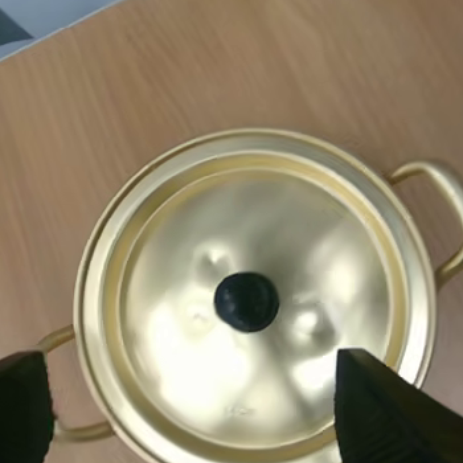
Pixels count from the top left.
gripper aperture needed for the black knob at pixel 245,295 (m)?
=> About 0.029 m
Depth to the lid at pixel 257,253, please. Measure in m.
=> About 0.254 m
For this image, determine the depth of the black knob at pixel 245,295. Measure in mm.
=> About 219 mm
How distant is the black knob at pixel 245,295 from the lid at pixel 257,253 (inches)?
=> About 1.5 in
